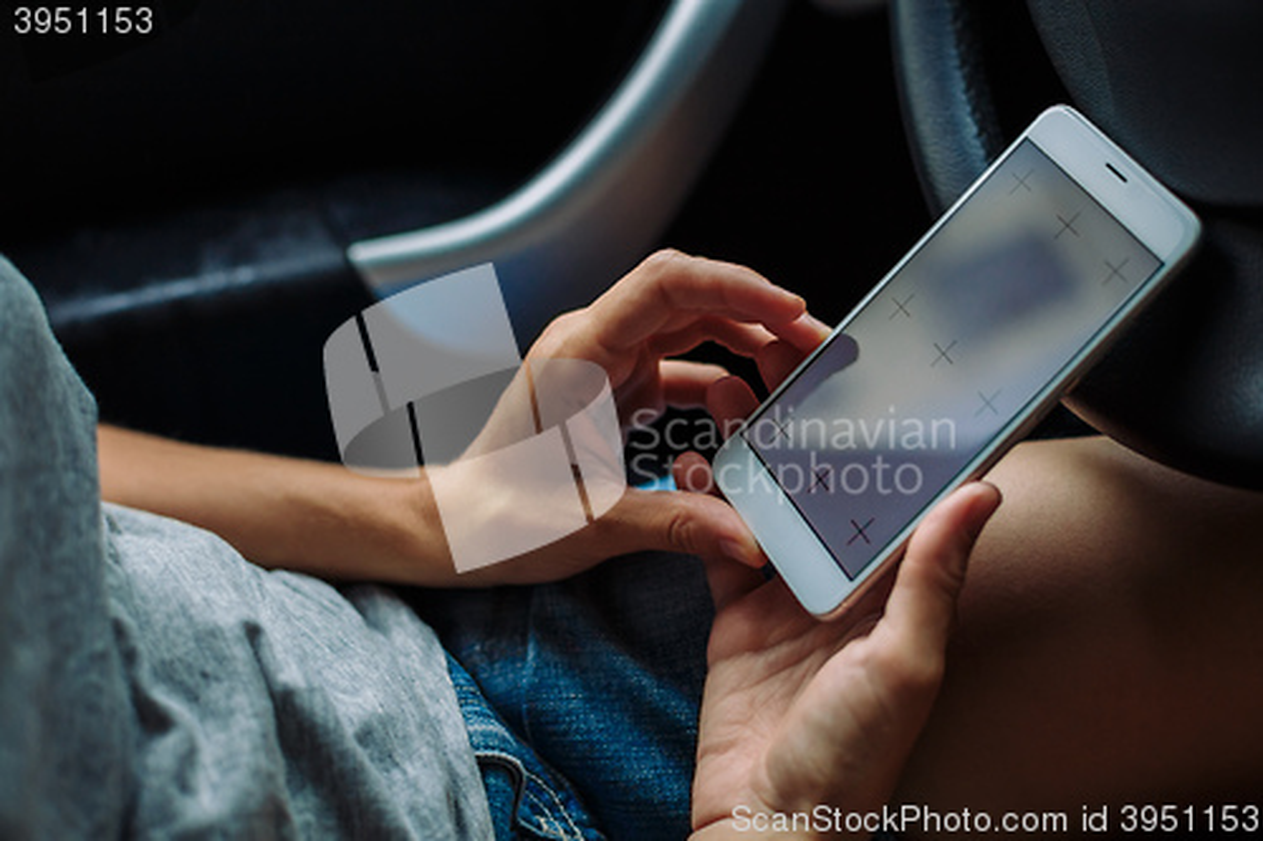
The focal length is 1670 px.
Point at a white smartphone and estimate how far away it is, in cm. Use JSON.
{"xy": [953, 354], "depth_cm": 41.4}
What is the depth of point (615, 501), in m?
0.443
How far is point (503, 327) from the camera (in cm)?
53.9
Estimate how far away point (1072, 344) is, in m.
0.393
